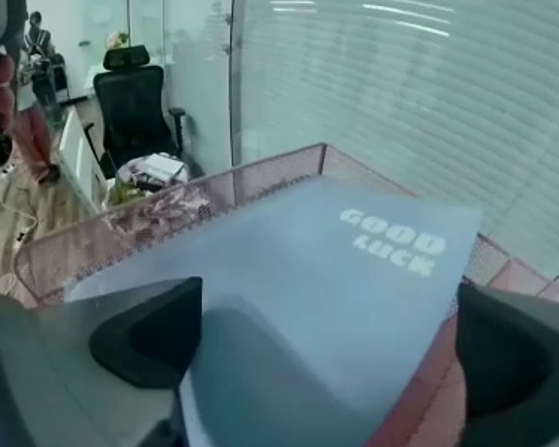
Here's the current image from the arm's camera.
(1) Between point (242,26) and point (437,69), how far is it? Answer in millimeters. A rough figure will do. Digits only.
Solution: 651
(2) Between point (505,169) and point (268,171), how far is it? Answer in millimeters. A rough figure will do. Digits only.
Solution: 388
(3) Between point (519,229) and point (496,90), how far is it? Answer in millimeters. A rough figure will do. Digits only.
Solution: 253
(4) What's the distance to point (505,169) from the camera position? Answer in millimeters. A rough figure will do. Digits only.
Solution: 254
